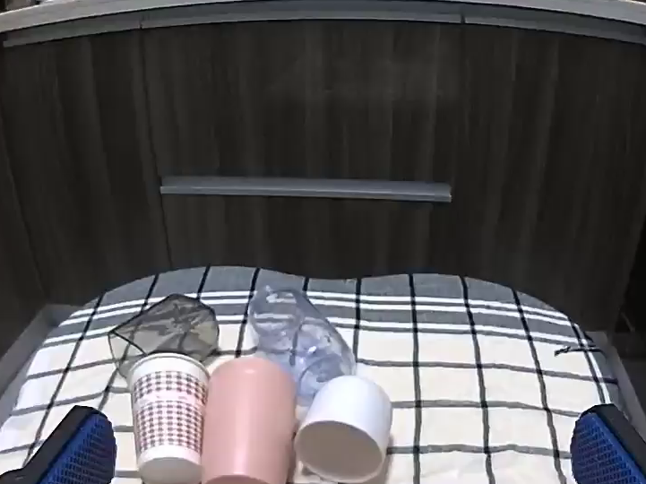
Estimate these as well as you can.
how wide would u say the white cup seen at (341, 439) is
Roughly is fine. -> ~6 centimetres.
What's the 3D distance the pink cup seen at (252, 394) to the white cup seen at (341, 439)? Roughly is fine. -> ~7 centimetres.
